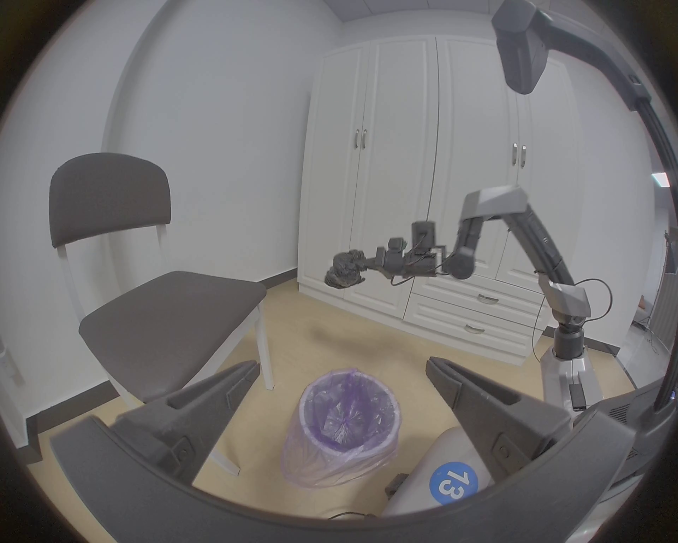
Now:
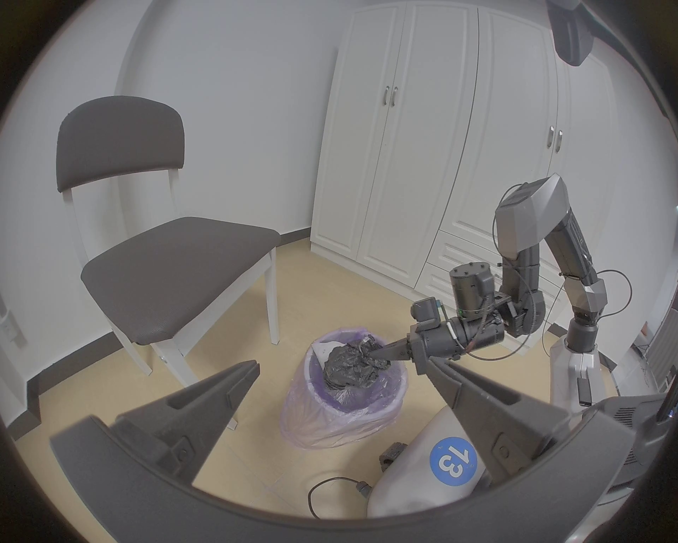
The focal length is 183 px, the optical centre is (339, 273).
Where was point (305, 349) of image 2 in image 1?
[300, 394]
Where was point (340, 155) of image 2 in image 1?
[319, 199]
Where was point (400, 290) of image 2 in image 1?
[389, 321]
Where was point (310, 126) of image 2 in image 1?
[289, 172]
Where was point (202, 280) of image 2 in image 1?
[196, 341]
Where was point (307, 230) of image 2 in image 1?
[294, 271]
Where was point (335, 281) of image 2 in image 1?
[325, 321]
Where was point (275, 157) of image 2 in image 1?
[258, 204]
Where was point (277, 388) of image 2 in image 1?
[276, 433]
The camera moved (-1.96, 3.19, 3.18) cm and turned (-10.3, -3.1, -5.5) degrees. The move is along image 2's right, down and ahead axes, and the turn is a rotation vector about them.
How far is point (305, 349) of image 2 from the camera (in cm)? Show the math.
In image 1: (300, 394)
Lens distortion: too large to triangulate
Depth by eye ~ 66.1 cm
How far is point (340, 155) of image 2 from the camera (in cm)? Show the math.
In image 1: (319, 199)
Lens distortion: too large to triangulate
Depth by eye ~ 96.0 cm
